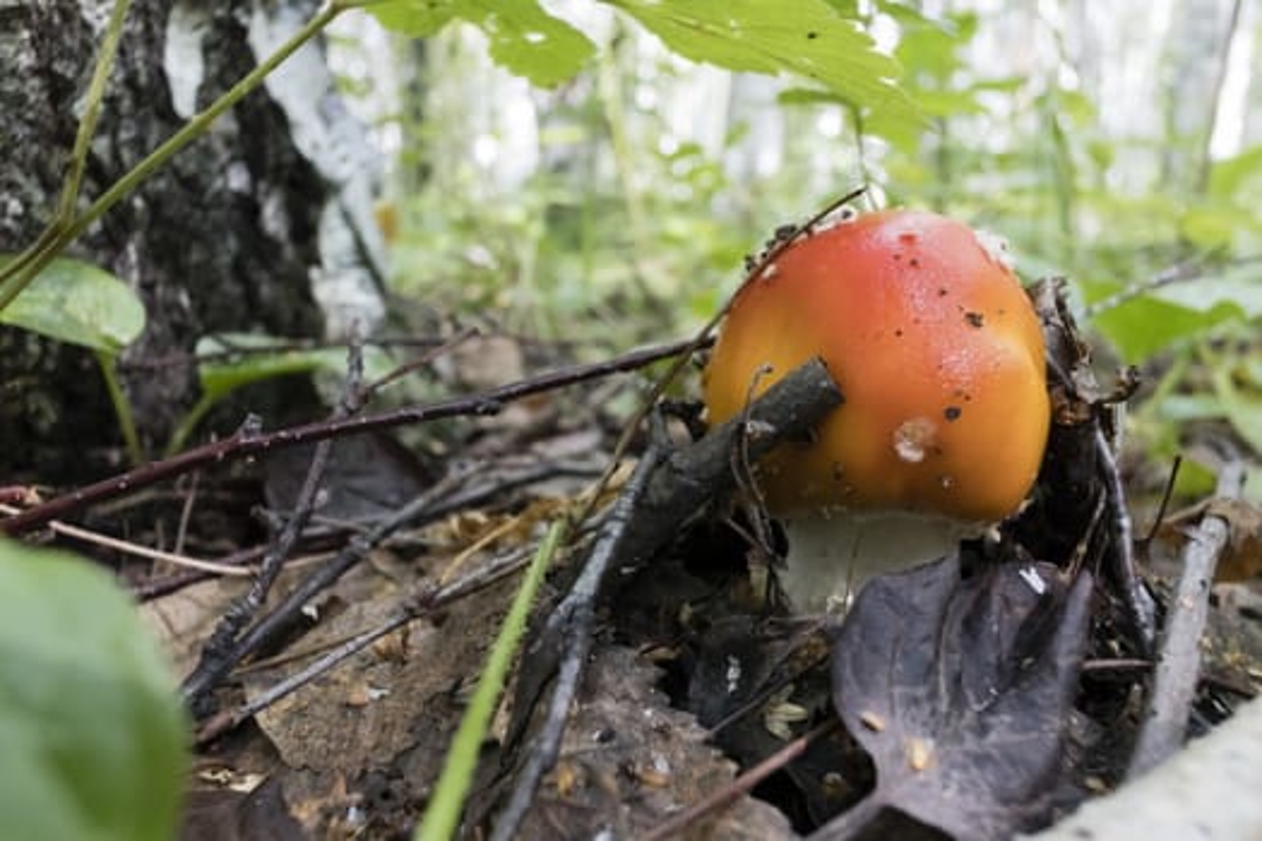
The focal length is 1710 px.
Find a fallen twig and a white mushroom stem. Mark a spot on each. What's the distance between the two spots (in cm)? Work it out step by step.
Fallen twig: at (342, 563), depth ≈ 33.1 cm
White mushroom stem: at (859, 551), depth ≈ 31.5 cm
Difference across the image ≈ 9.8 cm
Depth difference = 33.1 − 31.5 = 1.6 cm
Straight-line distance = √(difference across the image² + depth difference²) = √(9.8² + 1.6²) = 9.9 cm
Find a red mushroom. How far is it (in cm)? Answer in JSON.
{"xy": [897, 395], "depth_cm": 29.0}
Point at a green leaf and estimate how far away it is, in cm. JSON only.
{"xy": [1152, 313], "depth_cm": 45.8}
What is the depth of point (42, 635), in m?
0.193
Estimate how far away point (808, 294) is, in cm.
30.2
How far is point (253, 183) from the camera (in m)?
0.432
